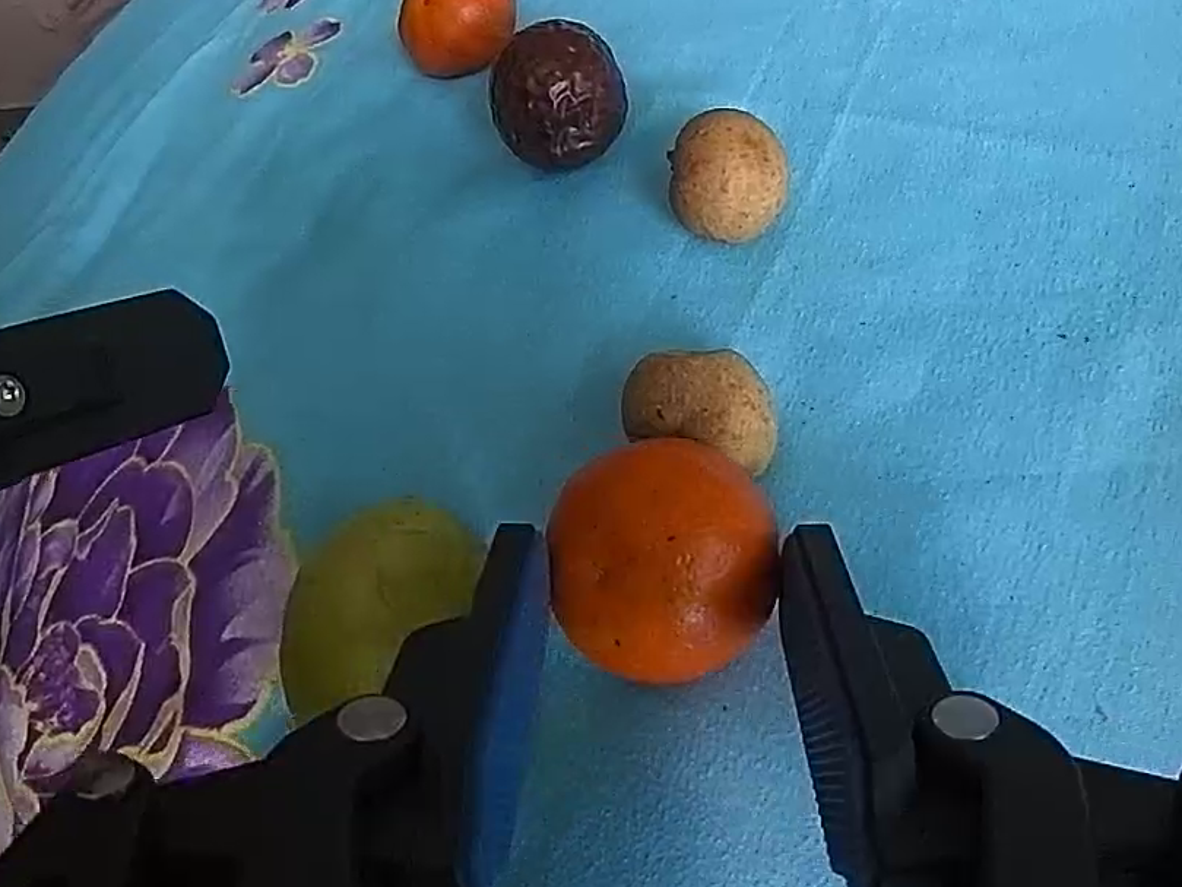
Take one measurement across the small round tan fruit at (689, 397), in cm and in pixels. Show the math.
Actual size ~ 2.5 cm
Edge pixels: (627, 379), (776, 423)
Size in pixels = sqrt((776 - 627)**2 + (423 - 379)**2) = 155 px
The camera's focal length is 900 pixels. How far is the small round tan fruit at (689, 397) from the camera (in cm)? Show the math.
Distance from the camera = focal length * actual size / size in pixels = 900 * 2.5 / 155 = 14.5 cm
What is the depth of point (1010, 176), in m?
0.165
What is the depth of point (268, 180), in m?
0.248
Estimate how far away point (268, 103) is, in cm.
27.6
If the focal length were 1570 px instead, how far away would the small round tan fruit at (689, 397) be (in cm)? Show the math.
Distance from the camera = focal length * actual size / size in pixels = 1570 * 2.5 / 155 = 25.3 cm
